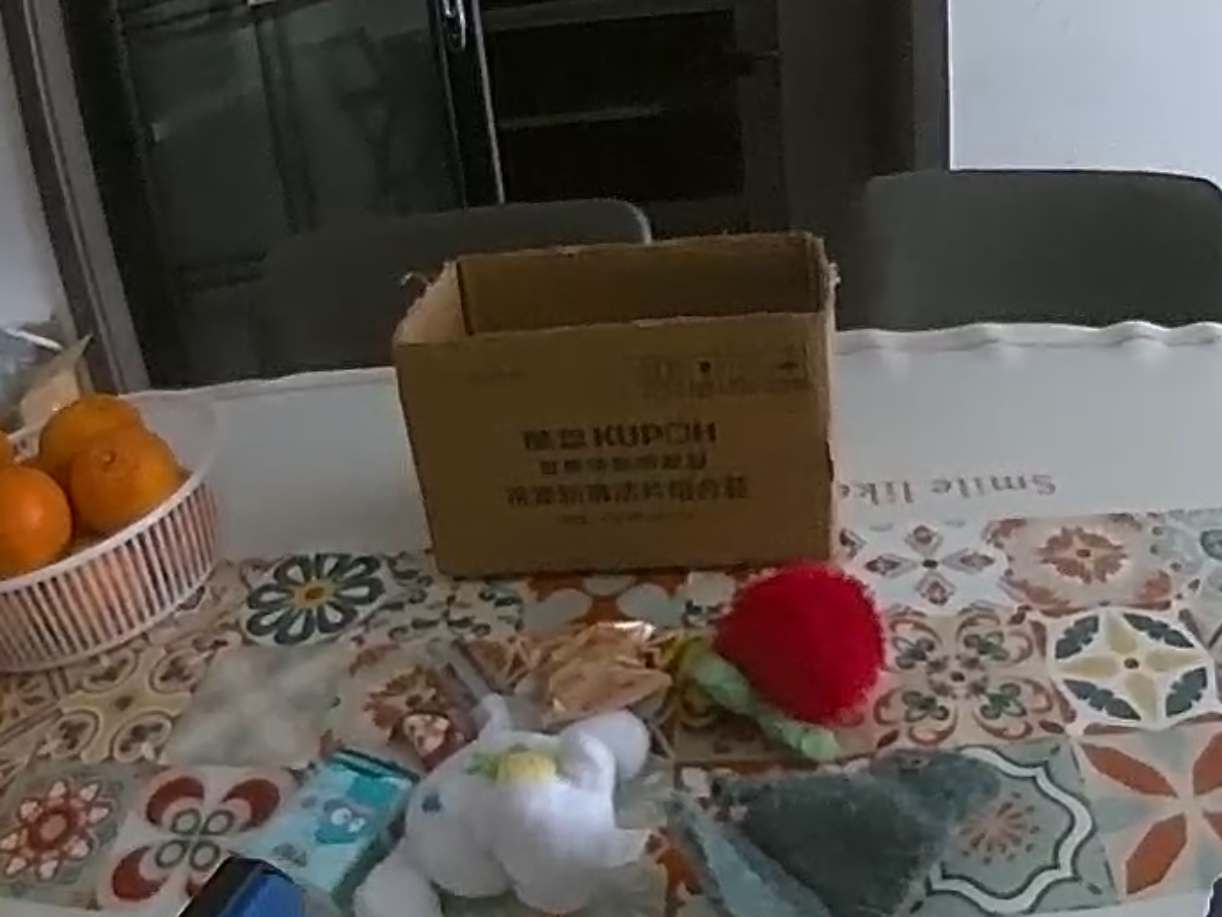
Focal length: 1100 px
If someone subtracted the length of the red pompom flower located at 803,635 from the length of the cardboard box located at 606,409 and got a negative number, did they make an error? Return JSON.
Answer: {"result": "yes"}
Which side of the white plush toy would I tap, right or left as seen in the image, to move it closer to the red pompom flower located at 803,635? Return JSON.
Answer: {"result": "left"}
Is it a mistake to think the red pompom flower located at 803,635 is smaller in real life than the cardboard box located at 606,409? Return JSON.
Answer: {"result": "no"}
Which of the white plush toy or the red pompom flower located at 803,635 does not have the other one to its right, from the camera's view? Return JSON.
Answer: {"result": "the red pompom flower"}
